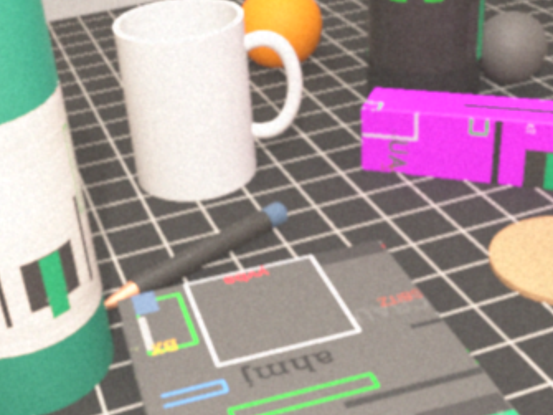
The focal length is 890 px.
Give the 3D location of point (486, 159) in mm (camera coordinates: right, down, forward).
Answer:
(138, -31, 599)

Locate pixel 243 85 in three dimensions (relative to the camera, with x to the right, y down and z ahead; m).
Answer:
(-0.023, -0.082, 0.600)

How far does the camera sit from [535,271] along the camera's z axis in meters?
0.509

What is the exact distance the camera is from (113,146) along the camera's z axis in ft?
2.283

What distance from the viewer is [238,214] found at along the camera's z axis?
593mm

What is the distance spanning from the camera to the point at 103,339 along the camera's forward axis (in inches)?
17.86

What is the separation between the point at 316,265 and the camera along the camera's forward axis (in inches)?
19.72

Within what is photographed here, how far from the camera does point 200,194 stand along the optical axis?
611 mm

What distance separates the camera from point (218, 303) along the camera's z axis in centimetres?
47.5

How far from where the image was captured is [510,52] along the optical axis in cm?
71.0

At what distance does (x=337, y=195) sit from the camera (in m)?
0.606
